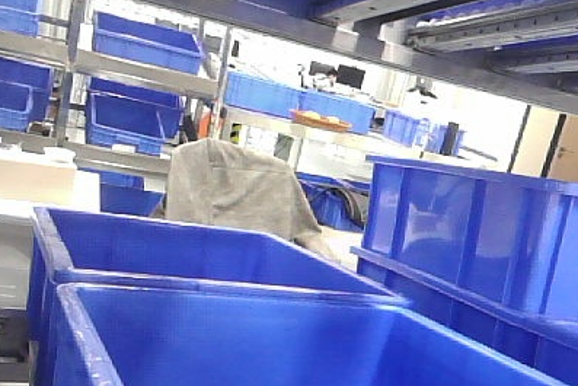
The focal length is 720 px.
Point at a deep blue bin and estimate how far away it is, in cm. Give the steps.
Position in the image: (551, 248)
Opposite edges: (536, 314), (558, 181)
Apparent size = √((558 − 536)² + (314 − 181)²) = 135 px
True size ≈ 14.8 cm
Depth = focal length × true size / apparent size = 720 × 14.8 / 135 = 78.9 cm
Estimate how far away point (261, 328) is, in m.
0.65
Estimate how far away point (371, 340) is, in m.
0.69
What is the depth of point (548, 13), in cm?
83.9
